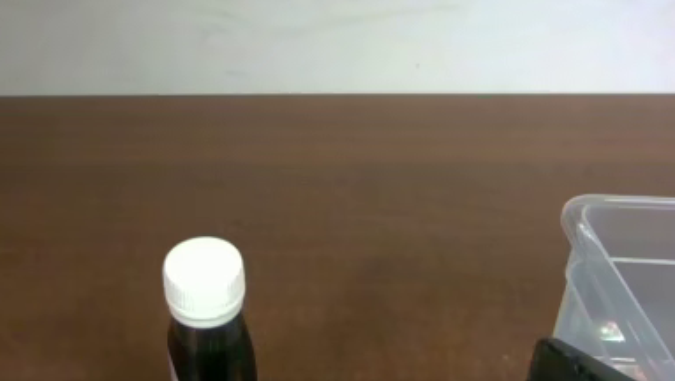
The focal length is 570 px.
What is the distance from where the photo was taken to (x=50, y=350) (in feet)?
0.99

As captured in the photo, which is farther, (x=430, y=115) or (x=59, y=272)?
(x=430, y=115)

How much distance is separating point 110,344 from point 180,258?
0.14 meters

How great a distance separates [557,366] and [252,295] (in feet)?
0.91

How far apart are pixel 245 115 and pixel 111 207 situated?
0.19m

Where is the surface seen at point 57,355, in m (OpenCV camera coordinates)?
(-0.155, 0.092, 0.300)

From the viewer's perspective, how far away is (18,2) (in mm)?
535

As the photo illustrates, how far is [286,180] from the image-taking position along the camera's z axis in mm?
471

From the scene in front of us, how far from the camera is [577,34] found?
619 millimetres

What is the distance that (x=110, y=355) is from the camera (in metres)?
0.30

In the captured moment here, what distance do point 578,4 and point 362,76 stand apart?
0.733 ft

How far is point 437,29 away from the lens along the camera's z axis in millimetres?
600

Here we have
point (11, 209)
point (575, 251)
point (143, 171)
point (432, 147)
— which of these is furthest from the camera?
point (432, 147)

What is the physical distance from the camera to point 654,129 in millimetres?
588

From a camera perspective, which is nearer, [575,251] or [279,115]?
[575,251]

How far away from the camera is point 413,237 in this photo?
417mm

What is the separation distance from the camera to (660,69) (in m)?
0.65

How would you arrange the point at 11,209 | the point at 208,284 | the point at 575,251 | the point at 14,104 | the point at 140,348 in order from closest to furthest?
1. the point at 208,284
2. the point at 575,251
3. the point at 140,348
4. the point at 11,209
5. the point at 14,104

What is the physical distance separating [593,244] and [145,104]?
1.512 ft

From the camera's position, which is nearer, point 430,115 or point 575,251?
point 575,251

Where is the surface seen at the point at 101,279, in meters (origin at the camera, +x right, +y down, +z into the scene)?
(-0.152, 0.058, 0.354)

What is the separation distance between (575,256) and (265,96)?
0.41m

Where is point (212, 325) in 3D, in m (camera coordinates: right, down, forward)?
(-0.045, 0.048, 0.203)
